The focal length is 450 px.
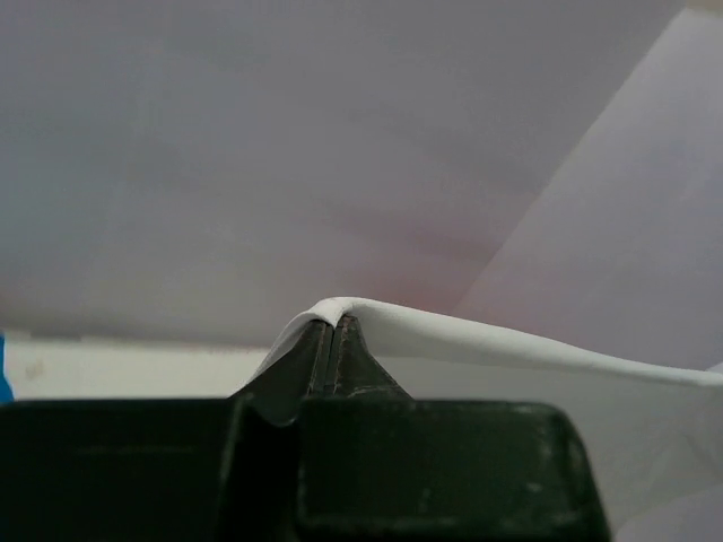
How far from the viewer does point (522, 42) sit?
0.760m

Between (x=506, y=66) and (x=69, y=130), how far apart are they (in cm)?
69.9

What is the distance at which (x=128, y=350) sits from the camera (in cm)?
78.9

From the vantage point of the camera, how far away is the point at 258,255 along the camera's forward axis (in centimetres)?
81.9

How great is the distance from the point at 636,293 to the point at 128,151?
2.945 feet

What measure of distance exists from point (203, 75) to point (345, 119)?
226 millimetres

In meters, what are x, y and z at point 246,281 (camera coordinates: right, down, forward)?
(-0.202, 0.012, 0.844)

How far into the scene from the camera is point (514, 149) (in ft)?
2.971

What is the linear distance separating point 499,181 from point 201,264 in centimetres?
63.0

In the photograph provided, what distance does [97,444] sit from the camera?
0.107ft

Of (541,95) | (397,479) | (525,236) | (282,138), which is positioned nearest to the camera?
(397,479)

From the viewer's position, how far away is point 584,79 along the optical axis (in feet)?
2.833

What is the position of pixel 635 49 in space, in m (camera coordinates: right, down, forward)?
(0.558, -0.447, 0.866)

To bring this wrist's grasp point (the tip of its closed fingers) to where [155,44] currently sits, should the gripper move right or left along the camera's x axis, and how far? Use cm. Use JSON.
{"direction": "left", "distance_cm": 24.6}

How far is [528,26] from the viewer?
2.447 feet

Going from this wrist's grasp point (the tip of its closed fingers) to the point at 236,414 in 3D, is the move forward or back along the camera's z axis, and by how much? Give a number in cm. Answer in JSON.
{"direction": "back", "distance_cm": 10.8}

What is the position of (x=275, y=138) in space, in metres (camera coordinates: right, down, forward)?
(-0.122, -0.215, 0.696)

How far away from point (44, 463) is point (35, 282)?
0.806 meters

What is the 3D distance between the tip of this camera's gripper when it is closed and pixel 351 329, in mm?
24

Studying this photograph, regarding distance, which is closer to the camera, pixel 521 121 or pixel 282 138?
pixel 282 138

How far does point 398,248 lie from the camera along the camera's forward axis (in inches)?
37.43

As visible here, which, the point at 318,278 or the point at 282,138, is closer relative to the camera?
the point at 282,138

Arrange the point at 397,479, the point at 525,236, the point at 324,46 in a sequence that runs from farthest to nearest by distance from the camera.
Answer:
the point at 525,236 > the point at 324,46 > the point at 397,479

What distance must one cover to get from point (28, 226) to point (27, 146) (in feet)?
0.400

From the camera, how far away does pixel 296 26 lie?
0.609m

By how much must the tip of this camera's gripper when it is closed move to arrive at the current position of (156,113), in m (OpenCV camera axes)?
(-0.266, -0.240, 0.458)

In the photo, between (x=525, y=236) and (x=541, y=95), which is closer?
(x=541, y=95)
